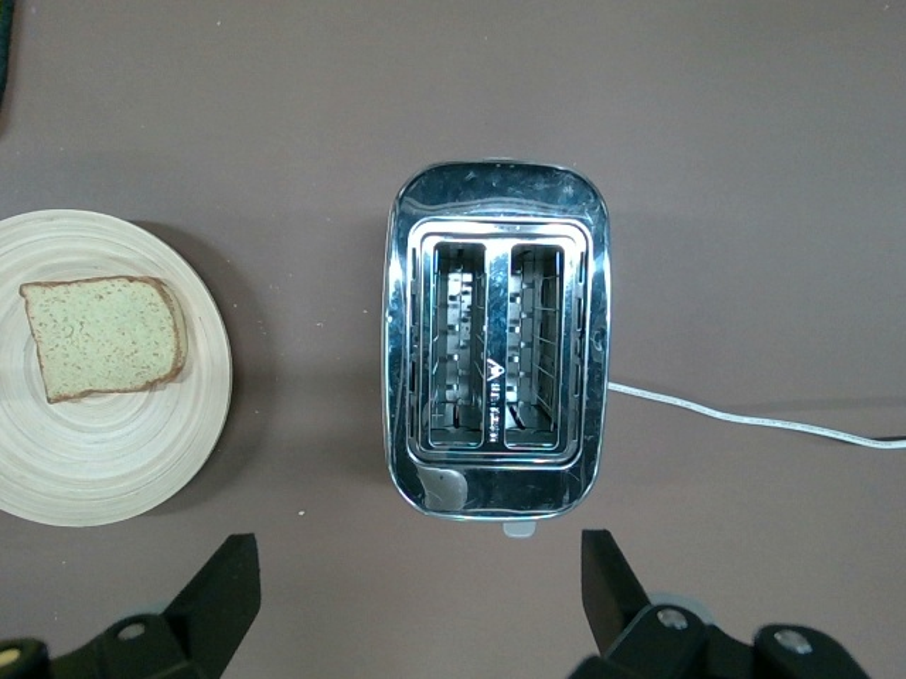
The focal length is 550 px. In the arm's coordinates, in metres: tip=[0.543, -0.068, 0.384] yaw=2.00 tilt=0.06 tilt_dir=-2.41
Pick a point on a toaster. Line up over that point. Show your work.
Toaster: at (499, 260)
Going straight down, the gripper lands at: (446, 392)
Error right in the picture ≈ 0.038 m
Error up in the picture ≈ 0.100 m
Picture right, in the arm's axes = (cos(yaw), sin(yaw)) = (cos(2.00), sin(2.00)) = (-0.416, 0.909)
Picture up, in the arm's axes = (-sin(yaw), cos(yaw)) = (-0.909, -0.416)
Move = error right · picture right + error up · picture up = 0.038 · (-0.416, 0.909) + 0.100 · (-0.909, -0.416) = (-0.107, -0.007) m
New position = tip + move = (0.543, -0.068) + (-0.107, -0.007) = (0.436, -0.075) m
Distance to move = √((-0.107)² + (-0.007)²) = 0.107 m
Lined up already (within 0.02 m)? 0.107 ≥ 0.02, so no
